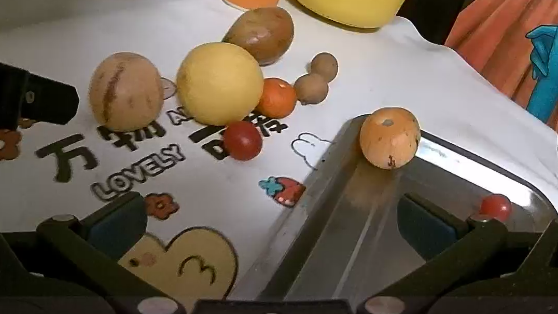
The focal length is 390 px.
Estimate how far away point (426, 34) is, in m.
0.83
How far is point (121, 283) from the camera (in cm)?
6.2
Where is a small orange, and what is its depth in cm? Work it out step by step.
Location: (277, 101)
Edges: (272, 117), (283, 80)
Apparent size = sqrt((283 - 272)**2 + (117 - 80)**2) = 39 px
True size ~ 3.0 cm
Depth = focal length * true size / apparent size = 390 * 3.0 / 39 = 30.0 cm
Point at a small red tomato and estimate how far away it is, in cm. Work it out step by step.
Location: (242, 138)
Edges: (230, 124), (255, 156)
Apparent size = sqrt((255 - 230)**2 + (156 - 124)**2) = 41 px
True size ~ 2.6 cm
Depth = focal length * true size / apparent size = 390 * 2.6 / 41 = 24.7 cm
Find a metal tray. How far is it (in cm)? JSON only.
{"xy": [338, 246], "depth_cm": 21.0}
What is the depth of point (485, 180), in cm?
29.4
